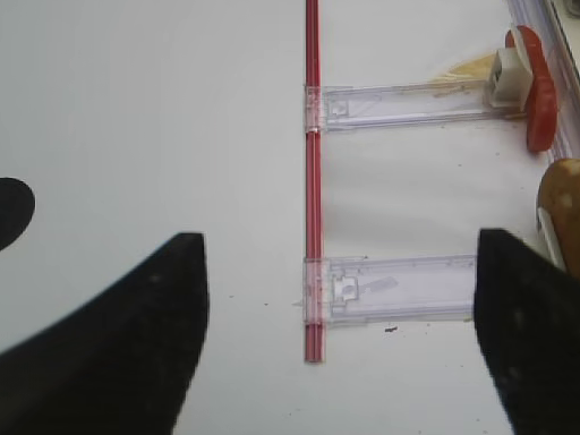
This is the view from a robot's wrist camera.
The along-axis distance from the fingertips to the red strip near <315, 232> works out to 20.9 cm.
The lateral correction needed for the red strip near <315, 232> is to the left.
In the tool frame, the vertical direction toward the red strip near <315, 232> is down.
